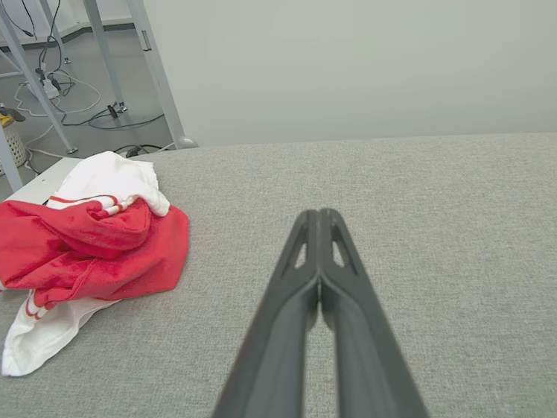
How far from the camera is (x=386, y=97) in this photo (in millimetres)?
634

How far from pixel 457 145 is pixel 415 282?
229mm

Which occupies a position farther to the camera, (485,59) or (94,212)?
(485,59)

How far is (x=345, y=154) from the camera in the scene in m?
0.424

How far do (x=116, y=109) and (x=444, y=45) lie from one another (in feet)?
4.592

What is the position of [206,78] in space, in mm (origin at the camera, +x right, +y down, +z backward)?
(-133, -243, -674)

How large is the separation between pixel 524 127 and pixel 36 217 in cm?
73.2

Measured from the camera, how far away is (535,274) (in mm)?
250

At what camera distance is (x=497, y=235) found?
28.3cm

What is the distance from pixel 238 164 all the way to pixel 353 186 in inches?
5.83

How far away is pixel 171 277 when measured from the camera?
291 millimetres

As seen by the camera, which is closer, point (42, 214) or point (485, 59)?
point (42, 214)

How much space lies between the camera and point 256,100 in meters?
0.684

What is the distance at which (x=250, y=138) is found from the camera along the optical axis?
0.742 meters

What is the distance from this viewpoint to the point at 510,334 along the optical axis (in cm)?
22.2

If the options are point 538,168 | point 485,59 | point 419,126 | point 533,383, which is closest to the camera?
point 533,383

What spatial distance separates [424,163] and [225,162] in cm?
23.3

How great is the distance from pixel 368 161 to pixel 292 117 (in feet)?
1.063

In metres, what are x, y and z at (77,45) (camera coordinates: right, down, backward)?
(-1.472, -1.206, -2.685)

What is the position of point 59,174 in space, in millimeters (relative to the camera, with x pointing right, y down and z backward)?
(-506, -81, -866)

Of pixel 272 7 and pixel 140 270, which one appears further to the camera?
pixel 272 7

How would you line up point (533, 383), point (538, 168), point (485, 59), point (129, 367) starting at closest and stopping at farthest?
point (533, 383) → point (129, 367) → point (538, 168) → point (485, 59)

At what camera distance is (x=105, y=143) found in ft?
4.484
